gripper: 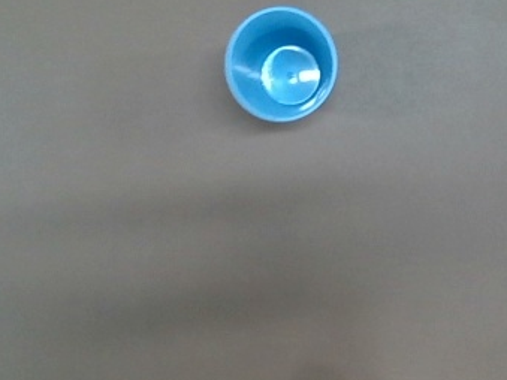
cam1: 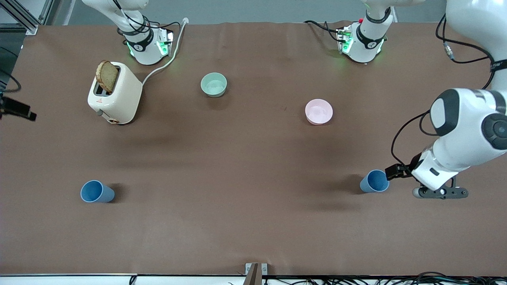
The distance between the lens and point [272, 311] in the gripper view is 57.3 cm.
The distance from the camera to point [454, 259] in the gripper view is 54.0 cm.
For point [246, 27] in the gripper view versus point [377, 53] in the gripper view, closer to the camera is point [246, 27] in the gripper view.
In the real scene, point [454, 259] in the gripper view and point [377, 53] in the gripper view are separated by 20.7 cm, point to point.
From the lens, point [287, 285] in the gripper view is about 56.7 cm away.
